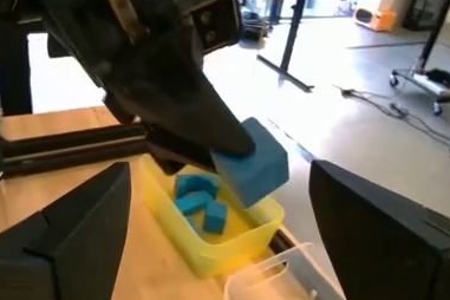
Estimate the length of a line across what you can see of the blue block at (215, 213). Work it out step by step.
True size ≈ 4.3 cm
Edge pixels: (212, 233), (218, 202)
Size in the image = √((218 - 212)² + (233 - 202)²) = 32 px
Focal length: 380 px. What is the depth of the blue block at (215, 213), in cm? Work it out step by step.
Distance = focal length · true size / size in the image = 380 · 4.3 / 32 = 51.1 cm
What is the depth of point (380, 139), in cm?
265.3
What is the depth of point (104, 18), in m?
0.204
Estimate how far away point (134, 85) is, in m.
0.216
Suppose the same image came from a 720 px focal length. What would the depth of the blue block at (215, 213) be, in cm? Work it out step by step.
Distance = focal length · true size / size in the image = 720 · 4.3 / 32 = 96.8 cm
